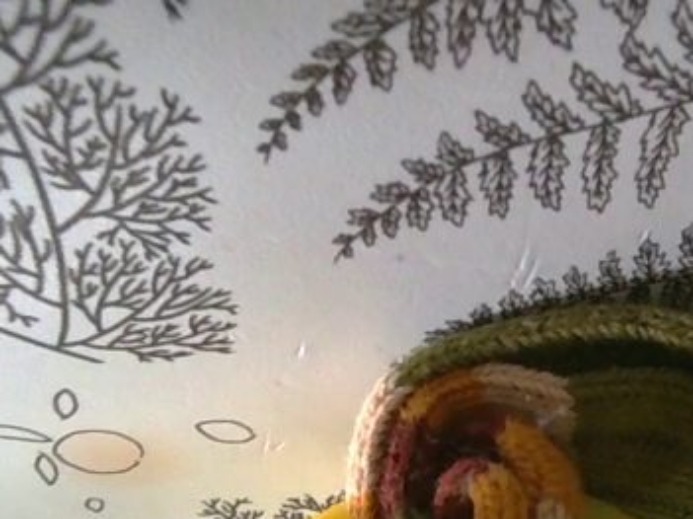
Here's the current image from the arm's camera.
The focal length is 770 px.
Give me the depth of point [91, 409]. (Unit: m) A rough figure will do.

0.08 metres

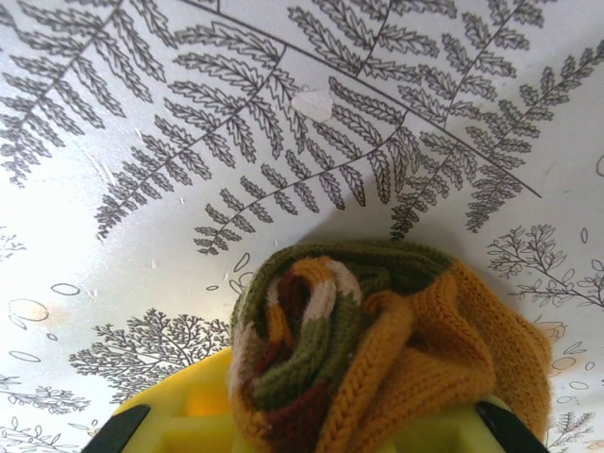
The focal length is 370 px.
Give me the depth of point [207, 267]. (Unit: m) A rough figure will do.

0.09 metres

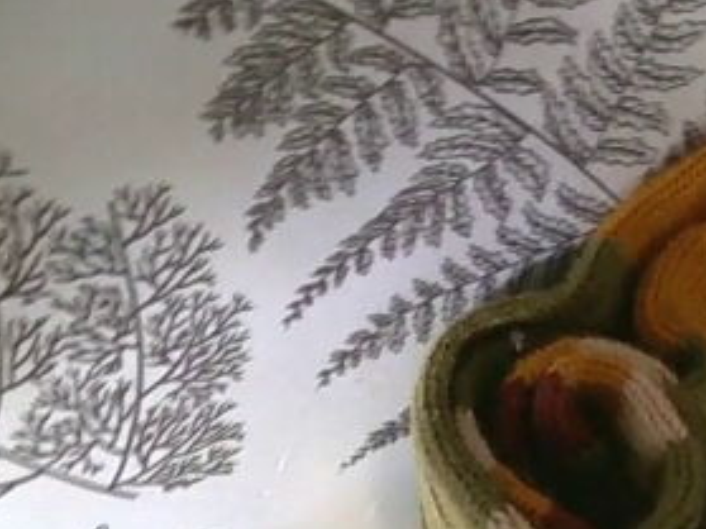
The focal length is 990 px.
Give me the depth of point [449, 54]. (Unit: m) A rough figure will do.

0.10 metres

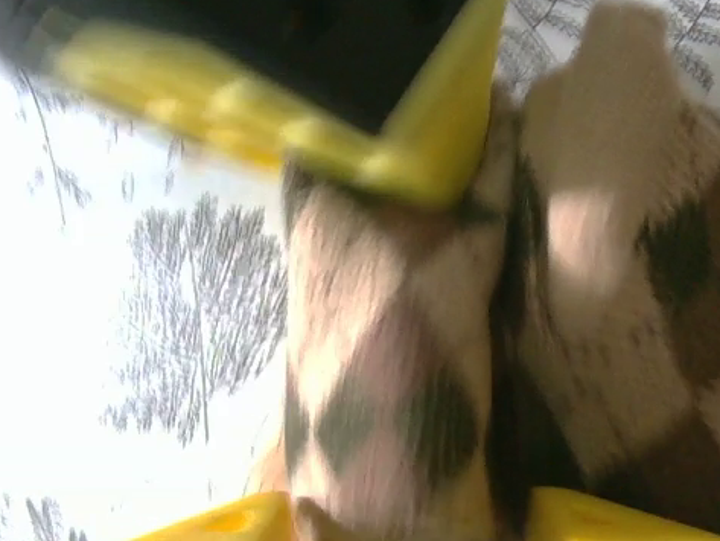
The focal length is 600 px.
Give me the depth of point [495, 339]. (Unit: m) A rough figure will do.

0.09 metres

